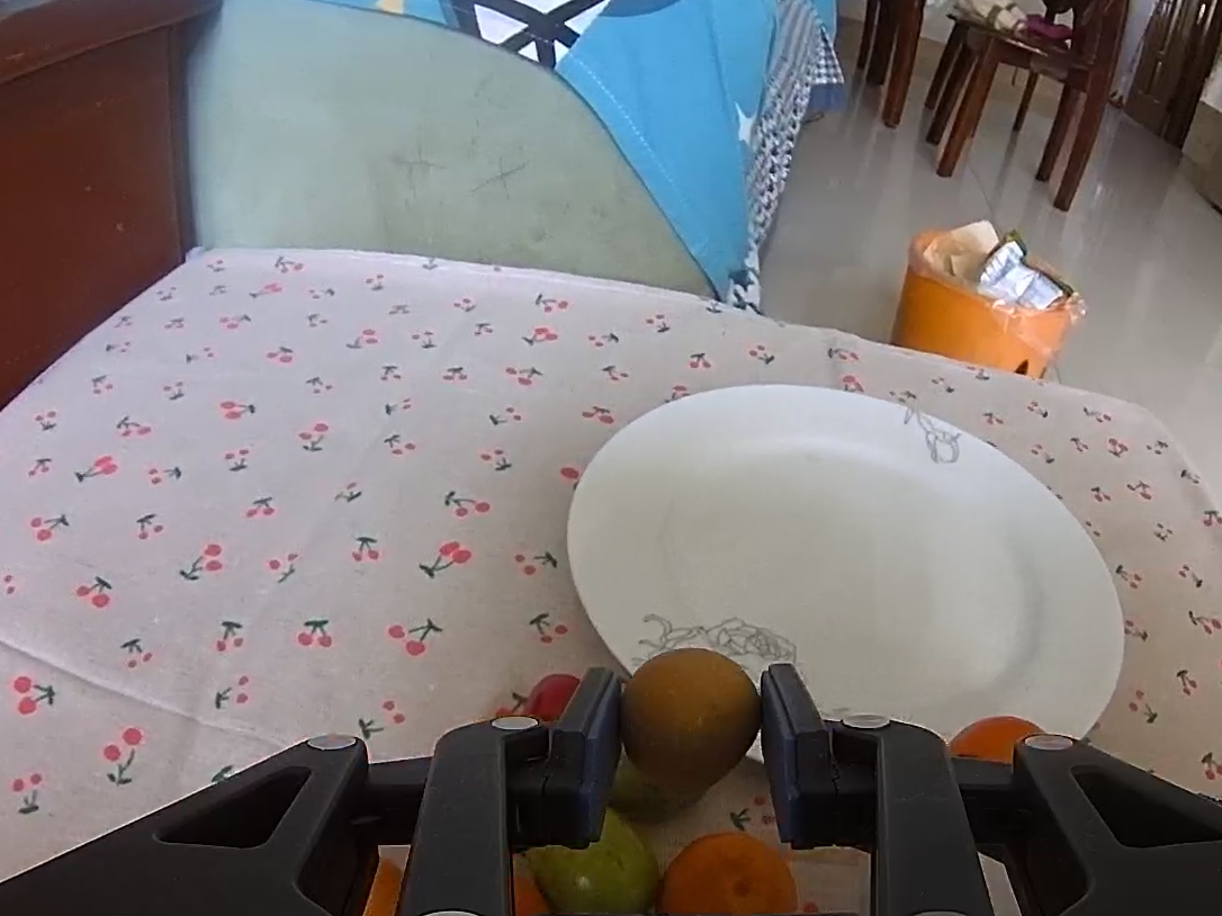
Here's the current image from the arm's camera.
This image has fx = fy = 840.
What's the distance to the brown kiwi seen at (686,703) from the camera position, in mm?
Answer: approx. 139 mm
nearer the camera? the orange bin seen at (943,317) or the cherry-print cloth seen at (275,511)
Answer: the cherry-print cloth
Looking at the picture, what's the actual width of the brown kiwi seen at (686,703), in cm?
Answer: approx. 2.5 cm
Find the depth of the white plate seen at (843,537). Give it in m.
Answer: approx. 0.312 m
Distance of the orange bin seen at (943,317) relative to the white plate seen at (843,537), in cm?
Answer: approx. 55.8 cm
